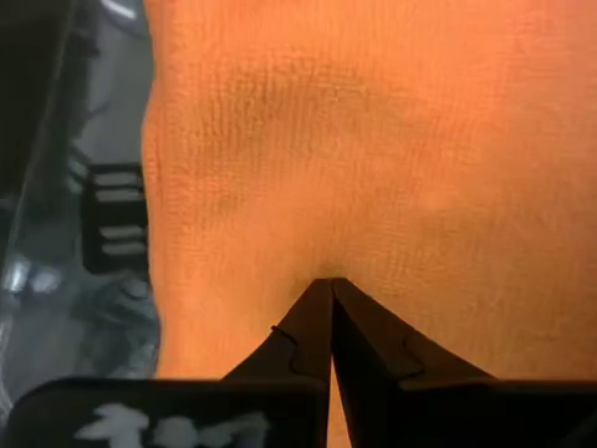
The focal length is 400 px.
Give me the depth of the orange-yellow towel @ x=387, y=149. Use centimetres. The depth is 11.0 centimetres.
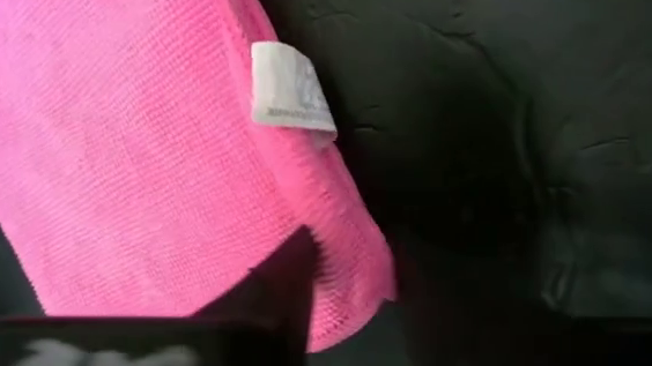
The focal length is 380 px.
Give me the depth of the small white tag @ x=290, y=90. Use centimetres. The depth is 9.2 centimetres.
